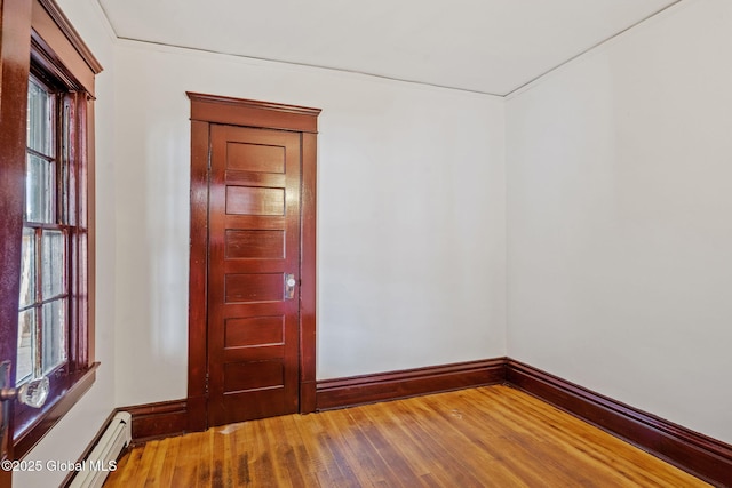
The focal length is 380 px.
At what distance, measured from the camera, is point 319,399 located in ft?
9.80

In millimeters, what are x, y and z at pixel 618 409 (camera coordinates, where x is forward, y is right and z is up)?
(2570, 1705, -1121)

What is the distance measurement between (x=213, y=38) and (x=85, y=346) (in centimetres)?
207

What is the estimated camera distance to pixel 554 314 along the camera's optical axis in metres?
3.11

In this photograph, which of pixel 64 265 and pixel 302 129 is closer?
pixel 64 265

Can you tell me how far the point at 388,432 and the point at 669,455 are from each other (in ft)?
5.55

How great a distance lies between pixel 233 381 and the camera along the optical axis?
2.80 meters

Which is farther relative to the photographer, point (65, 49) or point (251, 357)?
point (251, 357)

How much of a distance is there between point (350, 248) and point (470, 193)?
1.28 metres

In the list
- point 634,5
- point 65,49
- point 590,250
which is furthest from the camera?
point 590,250

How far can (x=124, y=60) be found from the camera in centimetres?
256

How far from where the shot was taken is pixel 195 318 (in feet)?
8.87

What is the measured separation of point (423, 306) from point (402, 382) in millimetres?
666

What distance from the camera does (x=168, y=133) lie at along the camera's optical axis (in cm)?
266

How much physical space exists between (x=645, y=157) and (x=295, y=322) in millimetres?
2672

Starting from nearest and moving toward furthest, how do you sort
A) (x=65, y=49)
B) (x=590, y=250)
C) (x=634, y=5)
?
(x=65, y=49)
(x=634, y=5)
(x=590, y=250)

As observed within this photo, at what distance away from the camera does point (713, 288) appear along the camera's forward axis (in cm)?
210

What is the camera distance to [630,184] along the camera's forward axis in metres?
2.53

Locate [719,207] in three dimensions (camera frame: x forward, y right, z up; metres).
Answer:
(2.09, 1.94, 0.20)

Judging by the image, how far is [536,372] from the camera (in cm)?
325

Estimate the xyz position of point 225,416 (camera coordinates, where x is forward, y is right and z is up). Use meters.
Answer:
(2.76, -1.02, -1.25)

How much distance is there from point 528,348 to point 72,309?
3326 mm
